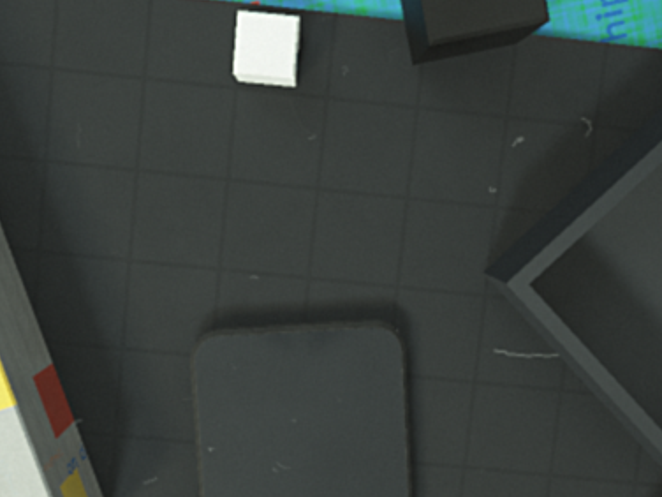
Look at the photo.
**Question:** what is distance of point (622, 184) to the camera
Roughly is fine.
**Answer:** approximately 9 in

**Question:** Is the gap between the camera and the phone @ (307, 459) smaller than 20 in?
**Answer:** yes

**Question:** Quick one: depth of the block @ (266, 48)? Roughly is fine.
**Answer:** approximately 9 in

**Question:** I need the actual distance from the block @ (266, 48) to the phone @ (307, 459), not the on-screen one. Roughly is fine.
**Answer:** approximately 5 in

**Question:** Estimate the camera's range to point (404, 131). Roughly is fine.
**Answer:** approximately 10 in

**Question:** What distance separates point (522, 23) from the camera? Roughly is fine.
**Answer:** approximately 8 in

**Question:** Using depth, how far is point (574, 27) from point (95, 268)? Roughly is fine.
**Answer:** approximately 7 in

